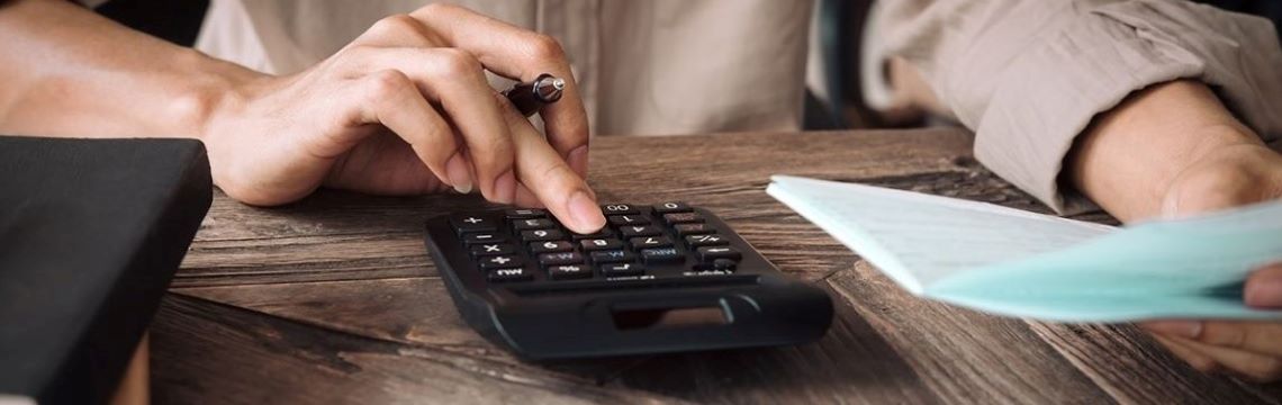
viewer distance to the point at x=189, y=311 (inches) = 26.5
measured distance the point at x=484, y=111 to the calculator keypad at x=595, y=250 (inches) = 3.3
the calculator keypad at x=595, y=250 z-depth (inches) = 27.2
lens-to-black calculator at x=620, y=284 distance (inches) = 25.7
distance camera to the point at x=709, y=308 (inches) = 25.5
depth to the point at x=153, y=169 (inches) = 26.0
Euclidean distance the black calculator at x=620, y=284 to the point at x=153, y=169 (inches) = 6.5
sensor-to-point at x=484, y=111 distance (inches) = 29.1
